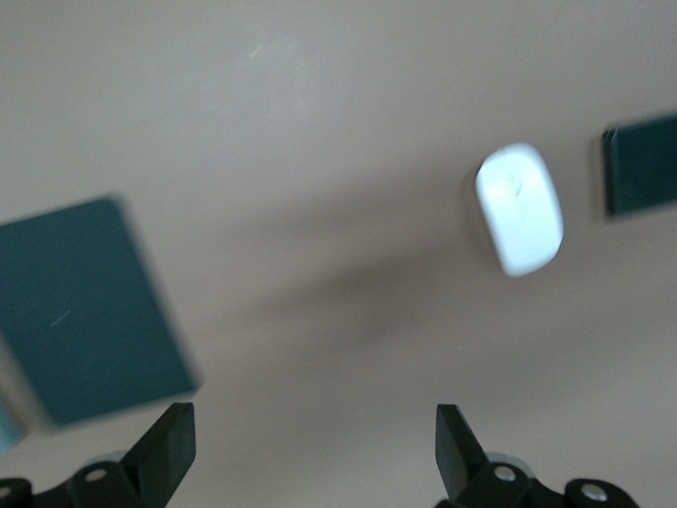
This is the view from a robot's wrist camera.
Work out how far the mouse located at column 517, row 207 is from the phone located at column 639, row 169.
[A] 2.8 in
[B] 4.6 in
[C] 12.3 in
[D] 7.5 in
[B]
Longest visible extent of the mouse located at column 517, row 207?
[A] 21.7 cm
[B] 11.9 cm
[B]
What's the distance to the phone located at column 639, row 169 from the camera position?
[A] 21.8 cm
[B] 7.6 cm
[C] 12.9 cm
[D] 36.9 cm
[D]
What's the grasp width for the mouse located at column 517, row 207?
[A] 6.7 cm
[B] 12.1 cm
[A]
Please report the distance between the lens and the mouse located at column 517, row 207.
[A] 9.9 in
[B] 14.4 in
[B]
